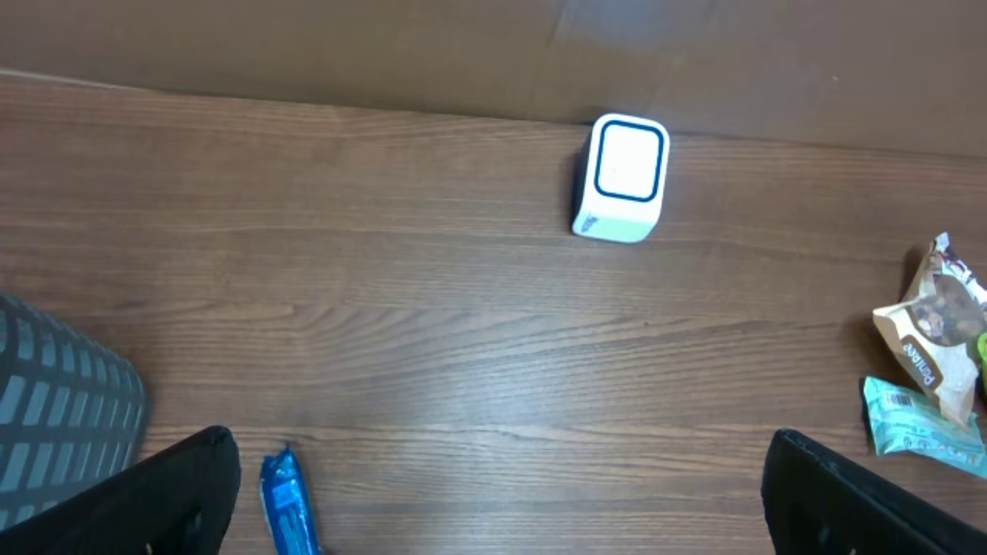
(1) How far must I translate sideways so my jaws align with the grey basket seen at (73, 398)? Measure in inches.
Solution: 11.2 inches left
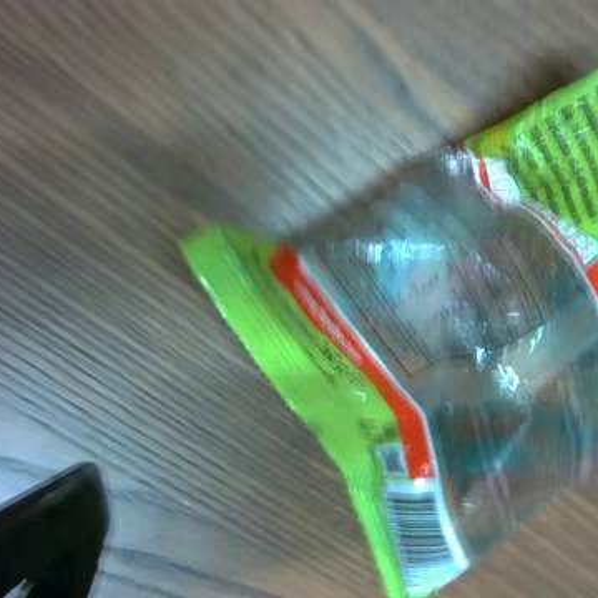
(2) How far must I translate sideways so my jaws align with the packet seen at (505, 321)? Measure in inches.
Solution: 1.8 inches right
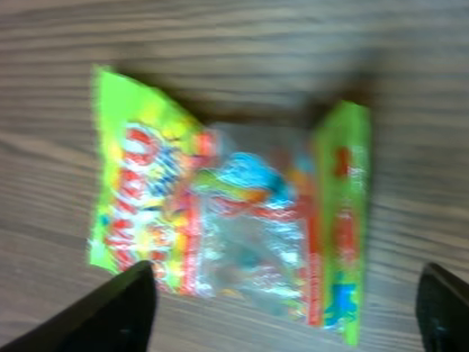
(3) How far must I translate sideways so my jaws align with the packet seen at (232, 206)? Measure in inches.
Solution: 1.0 inches left
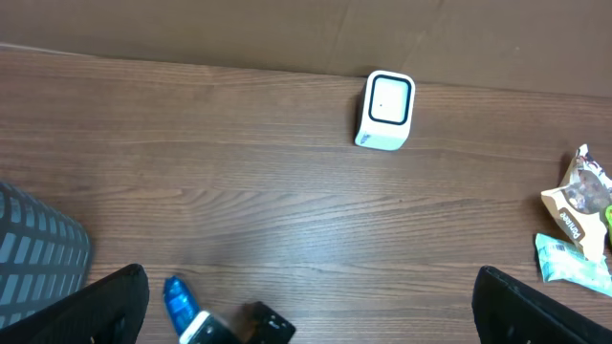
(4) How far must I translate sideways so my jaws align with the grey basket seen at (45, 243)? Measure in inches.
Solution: 11.2 inches left
